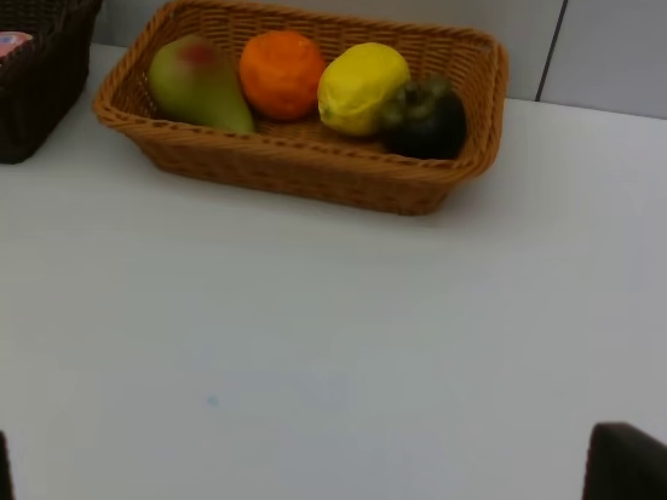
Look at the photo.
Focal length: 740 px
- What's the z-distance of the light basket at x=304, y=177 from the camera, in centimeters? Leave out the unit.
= 53.4
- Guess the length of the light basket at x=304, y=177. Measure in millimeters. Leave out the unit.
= 296
